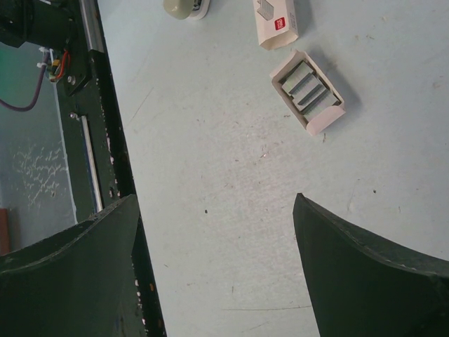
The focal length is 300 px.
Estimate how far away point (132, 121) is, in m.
0.390
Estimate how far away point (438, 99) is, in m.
0.189
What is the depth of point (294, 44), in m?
0.250
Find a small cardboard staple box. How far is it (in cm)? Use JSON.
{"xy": [276, 31], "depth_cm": 24.1}
